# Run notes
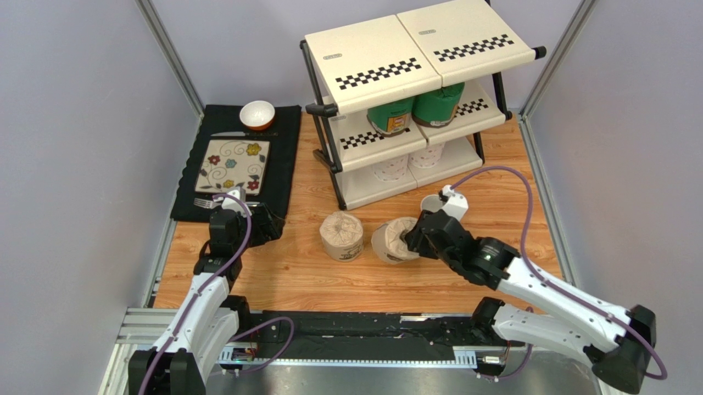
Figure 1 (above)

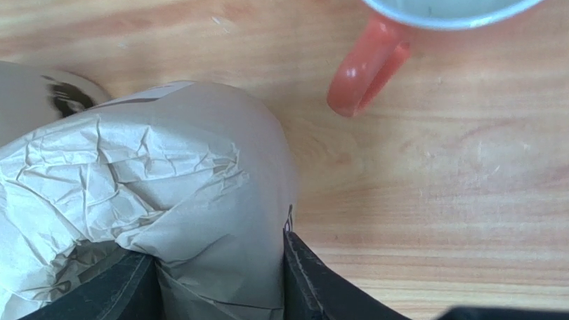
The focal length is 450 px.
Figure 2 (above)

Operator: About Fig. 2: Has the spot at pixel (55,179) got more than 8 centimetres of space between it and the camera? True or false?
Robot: true
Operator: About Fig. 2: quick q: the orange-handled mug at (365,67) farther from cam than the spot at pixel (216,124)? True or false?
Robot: true
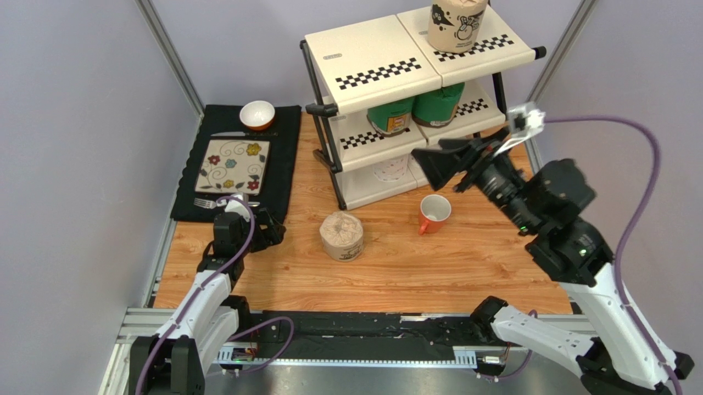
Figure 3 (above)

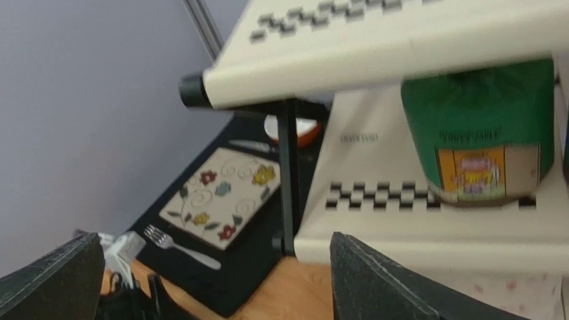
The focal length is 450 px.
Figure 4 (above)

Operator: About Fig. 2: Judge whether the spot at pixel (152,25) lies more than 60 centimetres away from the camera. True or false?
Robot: false
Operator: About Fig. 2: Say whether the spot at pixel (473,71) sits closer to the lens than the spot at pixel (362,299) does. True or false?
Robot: false
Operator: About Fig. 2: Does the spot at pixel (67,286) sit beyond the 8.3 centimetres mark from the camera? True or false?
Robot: true
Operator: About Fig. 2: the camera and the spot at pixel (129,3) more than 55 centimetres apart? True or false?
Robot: false
